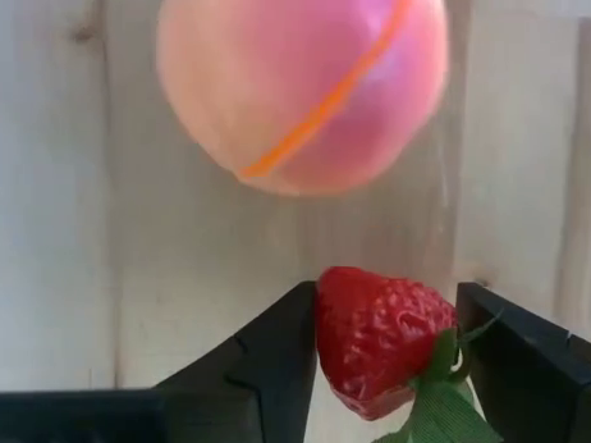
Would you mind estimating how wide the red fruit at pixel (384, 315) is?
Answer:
To fit around the red fruit at pixel (384, 315), the fingers should spread 2.7cm.
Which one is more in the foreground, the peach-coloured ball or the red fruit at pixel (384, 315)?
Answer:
Of the peach-coloured ball and the red fruit at pixel (384, 315), the shallower in depth is the peach-coloured ball.
